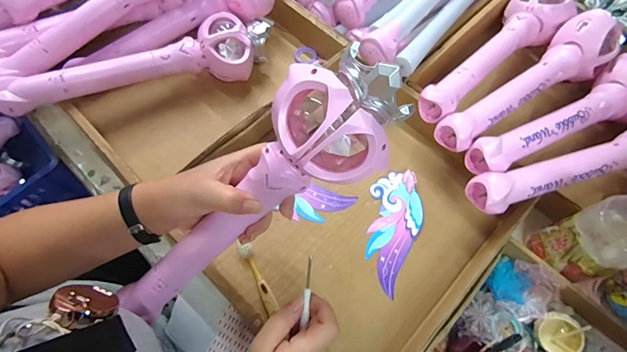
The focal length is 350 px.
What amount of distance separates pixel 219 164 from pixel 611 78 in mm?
576

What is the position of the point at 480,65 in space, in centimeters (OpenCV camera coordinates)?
(23.5, -15.7, 49.1)

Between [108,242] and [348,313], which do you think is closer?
[108,242]

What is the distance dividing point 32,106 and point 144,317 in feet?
1.048

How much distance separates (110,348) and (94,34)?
44.5 centimetres

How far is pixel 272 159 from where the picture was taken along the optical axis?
286 millimetres

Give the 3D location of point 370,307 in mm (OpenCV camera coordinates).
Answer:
(71, 162, 429)

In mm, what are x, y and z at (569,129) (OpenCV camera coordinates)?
(337, -61, 458)

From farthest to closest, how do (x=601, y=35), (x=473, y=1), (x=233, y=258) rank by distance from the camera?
1. (x=473, y=1)
2. (x=601, y=35)
3. (x=233, y=258)

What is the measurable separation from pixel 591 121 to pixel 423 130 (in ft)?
0.711

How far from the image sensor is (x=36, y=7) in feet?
1.630

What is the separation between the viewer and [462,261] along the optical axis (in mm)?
456

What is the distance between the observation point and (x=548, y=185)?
416mm

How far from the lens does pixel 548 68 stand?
1.636 feet

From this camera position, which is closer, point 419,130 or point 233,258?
point 233,258

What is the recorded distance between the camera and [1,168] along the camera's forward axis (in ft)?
2.791

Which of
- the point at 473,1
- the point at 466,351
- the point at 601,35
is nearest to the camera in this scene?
the point at 466,351

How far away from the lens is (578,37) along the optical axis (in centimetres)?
51.6

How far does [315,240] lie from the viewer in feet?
1.513

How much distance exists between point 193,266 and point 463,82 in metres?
0.414

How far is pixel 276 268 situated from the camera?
0.448 meters

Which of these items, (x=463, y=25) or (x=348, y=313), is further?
(x=463, y=25)

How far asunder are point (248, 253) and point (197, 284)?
74mm
